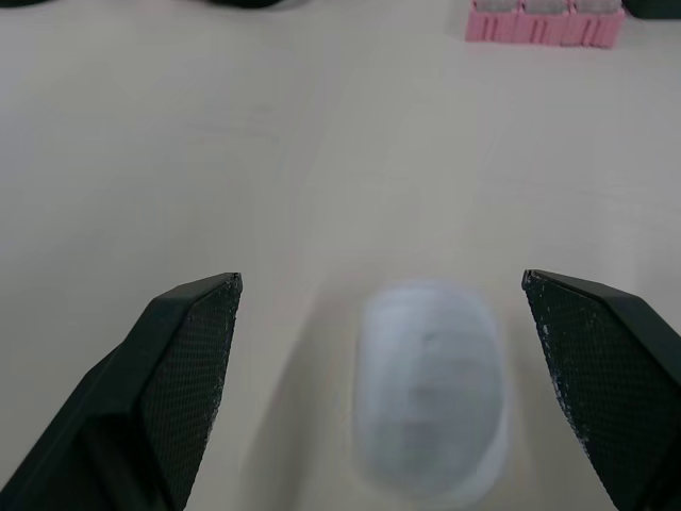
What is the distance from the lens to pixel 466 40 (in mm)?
261

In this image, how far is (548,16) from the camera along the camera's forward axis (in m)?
0.25

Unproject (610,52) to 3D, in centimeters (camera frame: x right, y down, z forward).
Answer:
(15.8, -12.1, 24.4)

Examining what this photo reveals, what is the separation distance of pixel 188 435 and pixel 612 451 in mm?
71

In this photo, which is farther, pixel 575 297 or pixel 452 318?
pixel 452 318

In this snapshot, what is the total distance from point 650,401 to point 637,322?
0.01m

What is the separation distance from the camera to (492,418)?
9.2 centimetres

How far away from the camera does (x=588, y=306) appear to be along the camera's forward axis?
2.97 inches

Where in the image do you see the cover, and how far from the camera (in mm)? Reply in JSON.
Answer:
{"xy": [431, 390], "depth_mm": 100}

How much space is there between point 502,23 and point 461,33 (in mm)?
25

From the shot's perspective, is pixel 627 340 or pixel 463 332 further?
pixel 463 332

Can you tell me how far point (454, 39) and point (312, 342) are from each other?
0.23 m

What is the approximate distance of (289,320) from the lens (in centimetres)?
12.3

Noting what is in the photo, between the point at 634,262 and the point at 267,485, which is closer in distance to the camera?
the point at 267,485

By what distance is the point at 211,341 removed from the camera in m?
0.08

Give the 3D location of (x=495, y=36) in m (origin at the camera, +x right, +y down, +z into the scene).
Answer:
(0.096, -0.138, 0.259)

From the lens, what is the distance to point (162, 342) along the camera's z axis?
0.208 feet

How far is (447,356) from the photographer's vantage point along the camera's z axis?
0.345ft
